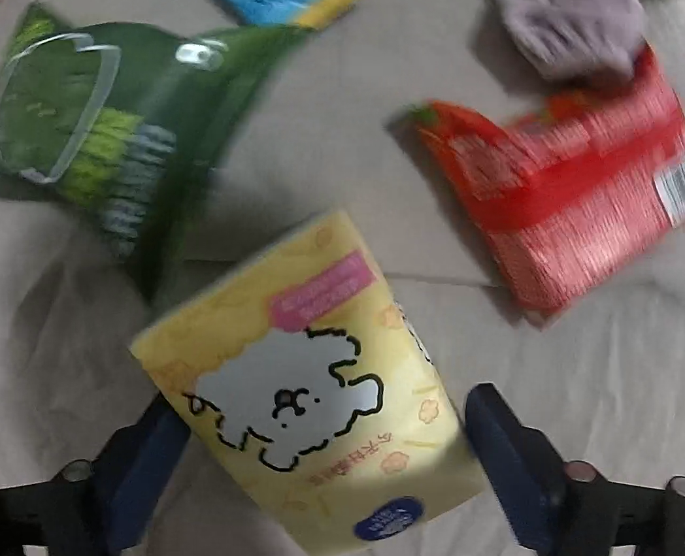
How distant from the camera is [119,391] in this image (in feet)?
0.397

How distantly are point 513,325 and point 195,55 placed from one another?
0.137 meters

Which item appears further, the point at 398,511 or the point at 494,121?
the point at 494,121

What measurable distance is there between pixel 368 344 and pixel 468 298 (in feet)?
0.176

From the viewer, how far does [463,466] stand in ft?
0.320

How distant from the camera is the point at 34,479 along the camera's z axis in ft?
0.404

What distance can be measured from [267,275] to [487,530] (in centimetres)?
14.8

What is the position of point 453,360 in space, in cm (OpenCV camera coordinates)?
(3.7, 2.7, 12.9)

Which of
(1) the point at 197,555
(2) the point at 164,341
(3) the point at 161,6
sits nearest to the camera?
(2) the point at 164,341

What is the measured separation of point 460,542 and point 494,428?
0.314 feet

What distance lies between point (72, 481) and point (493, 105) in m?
0.157

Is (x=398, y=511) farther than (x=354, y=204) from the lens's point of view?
No

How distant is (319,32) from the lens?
115 mm

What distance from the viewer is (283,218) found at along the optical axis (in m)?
0.120

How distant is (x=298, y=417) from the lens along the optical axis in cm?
8.9

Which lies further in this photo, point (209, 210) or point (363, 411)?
point (209, 210)

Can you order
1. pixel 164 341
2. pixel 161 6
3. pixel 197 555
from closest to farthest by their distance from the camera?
pixel 164 341, pixel 161 6, pixel 197 555

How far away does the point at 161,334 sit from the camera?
8.4cm

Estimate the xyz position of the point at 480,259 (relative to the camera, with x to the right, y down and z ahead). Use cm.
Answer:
(4.6, -0.6, 12.8)

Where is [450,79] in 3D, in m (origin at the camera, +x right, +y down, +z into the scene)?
(0.036, -0.065, 0.117)

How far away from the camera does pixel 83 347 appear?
0.118m

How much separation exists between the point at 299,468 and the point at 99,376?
0.263 feet

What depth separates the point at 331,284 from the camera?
85 mm
